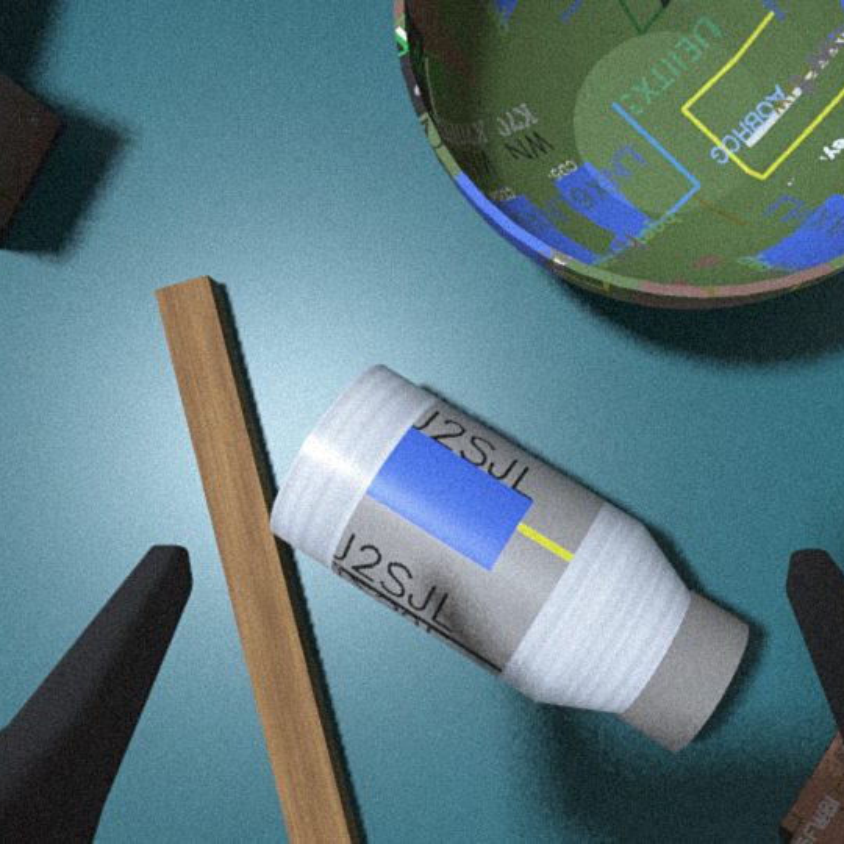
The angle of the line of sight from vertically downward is 10 deg.
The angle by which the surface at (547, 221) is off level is 53 deg.
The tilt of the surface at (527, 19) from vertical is 43 deg.
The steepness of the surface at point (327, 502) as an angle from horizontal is 22 deg.
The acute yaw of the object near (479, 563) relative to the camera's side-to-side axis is 32 deg.
